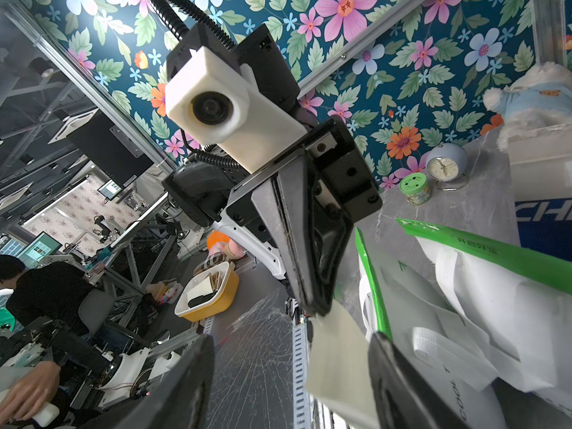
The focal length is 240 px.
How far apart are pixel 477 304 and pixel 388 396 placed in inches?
11.14

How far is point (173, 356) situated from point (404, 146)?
103.2 cm

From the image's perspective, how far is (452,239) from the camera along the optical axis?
26.6 cm

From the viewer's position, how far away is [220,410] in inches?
23.85

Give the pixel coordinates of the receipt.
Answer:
[338, 356]

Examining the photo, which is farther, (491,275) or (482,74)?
(482,74)

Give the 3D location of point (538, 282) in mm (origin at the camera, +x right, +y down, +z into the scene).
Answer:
(212, 54, 204)

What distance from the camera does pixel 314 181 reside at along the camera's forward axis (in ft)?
0.48

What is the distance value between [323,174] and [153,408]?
0.436 ft

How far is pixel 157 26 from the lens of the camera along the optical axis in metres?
0.60

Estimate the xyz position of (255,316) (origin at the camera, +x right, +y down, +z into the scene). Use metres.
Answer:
(-0.094, 0.295, 0.753)

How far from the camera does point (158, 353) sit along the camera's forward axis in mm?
945

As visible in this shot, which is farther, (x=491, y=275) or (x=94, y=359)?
(x=94, y=359)

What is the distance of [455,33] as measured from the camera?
1.942 ft

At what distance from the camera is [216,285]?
2.987ft

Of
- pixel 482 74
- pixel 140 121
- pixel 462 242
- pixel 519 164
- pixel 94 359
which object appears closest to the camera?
pixel 462 242

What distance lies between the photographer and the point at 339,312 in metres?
0.12

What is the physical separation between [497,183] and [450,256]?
1.371 ft
